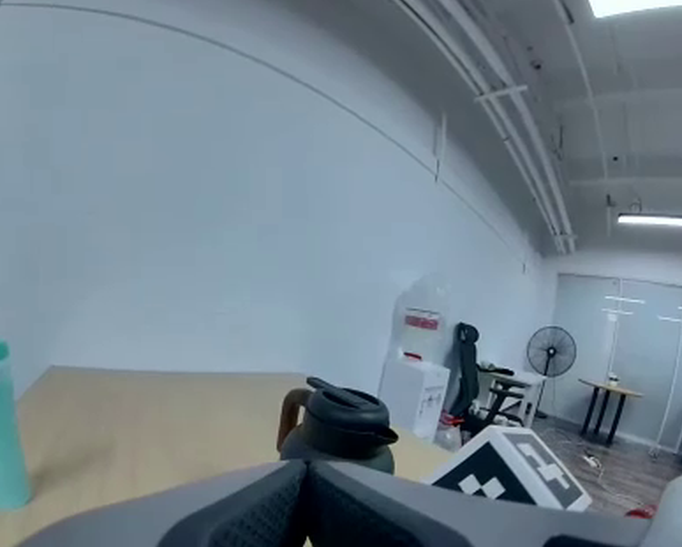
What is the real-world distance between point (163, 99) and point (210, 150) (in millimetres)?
314

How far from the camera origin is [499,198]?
2.924 meters

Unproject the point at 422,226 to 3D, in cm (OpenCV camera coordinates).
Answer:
(57.7, -34.2, 192.7)

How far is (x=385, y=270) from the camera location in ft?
5.491

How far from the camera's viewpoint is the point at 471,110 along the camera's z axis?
8.681 feet

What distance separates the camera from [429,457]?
0.556m

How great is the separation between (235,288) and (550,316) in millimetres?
4901

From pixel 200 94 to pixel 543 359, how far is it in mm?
5147

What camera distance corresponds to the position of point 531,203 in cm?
371.2

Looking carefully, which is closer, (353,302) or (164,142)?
(164,142)

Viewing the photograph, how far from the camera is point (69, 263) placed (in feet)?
2.244

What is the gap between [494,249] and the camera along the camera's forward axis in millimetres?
2760

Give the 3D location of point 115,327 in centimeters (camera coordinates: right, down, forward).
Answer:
(-83.4, 16.4, 77.9)

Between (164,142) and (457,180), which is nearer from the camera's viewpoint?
(164,142)

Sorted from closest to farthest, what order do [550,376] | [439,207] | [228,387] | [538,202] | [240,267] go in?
[228,387] < [240,267] < [439,207] < [538,202] < [550,376]

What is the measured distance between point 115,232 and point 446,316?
1.769 metres

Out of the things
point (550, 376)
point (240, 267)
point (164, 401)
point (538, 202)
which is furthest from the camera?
point (550, 376)

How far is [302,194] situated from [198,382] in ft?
3.217

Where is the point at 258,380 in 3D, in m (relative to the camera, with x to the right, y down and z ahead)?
(-0.339, 0.432, 0.999)

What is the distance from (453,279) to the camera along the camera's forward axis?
219.8 cm

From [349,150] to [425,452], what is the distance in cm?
151.4

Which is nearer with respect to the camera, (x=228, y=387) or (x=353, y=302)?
(x=228, y=387)

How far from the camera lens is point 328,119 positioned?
1.461 meters
